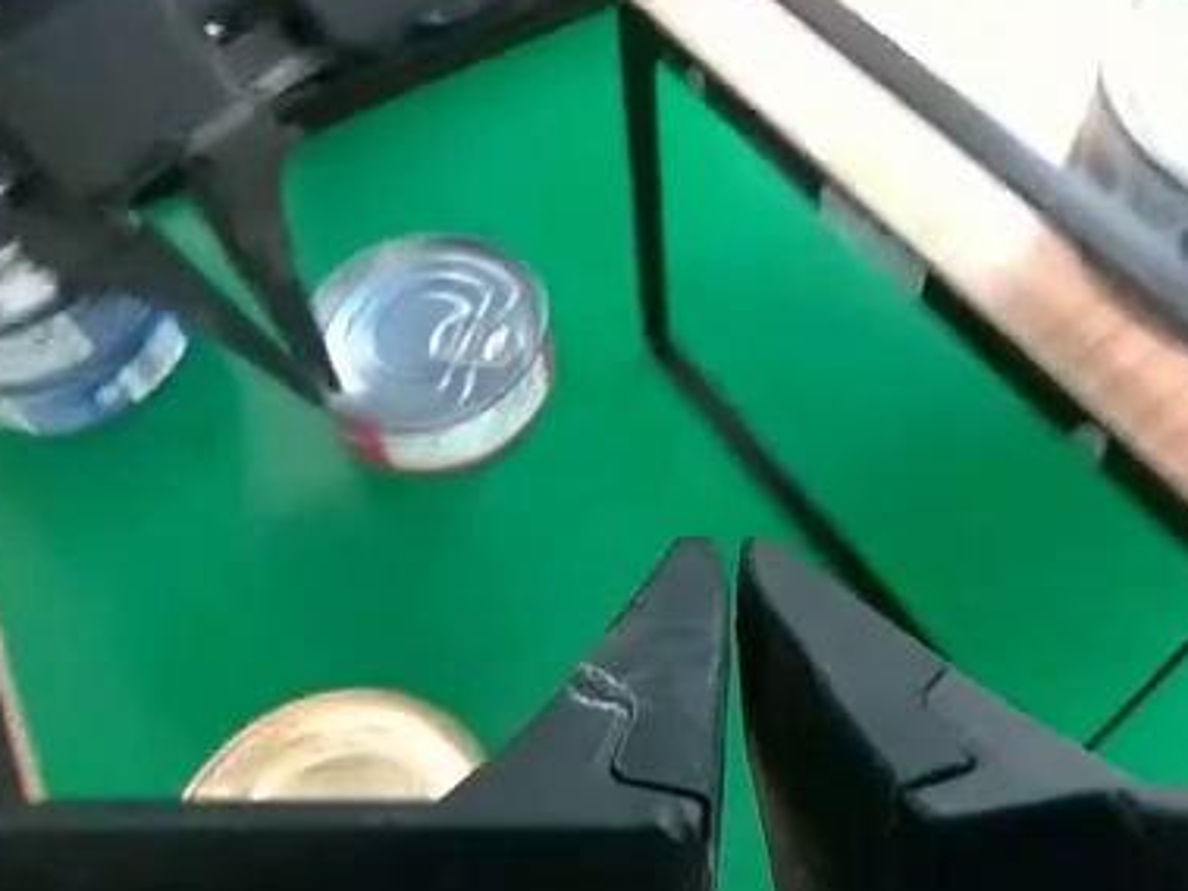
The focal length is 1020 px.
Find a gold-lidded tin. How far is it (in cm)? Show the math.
Position in the image: (333, 754)
Edge pixels: (223, 746), (477, 742)
Apparent size = √((477 − 223)² + (746 − 742)²) = 254 px
Actual size ≈ 6.4 cm
Distance = focal length × actual size / apparent size = 1020 × 6.4 / 254 = 25.7 cm
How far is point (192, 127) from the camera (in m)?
0.214
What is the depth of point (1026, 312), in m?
0.195
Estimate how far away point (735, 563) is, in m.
0.322
